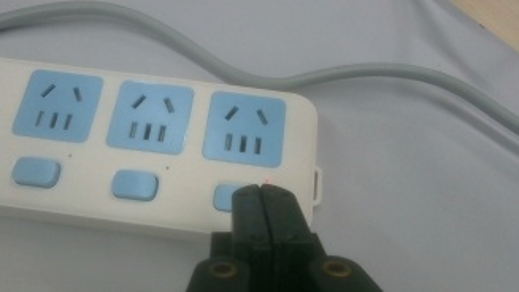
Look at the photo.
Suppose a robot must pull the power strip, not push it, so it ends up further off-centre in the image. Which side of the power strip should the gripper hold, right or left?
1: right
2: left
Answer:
2: left
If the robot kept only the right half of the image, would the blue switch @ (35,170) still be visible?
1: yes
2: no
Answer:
2: no
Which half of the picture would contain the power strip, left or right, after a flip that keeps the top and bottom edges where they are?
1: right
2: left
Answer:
1: right
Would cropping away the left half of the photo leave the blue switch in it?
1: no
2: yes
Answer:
1: no
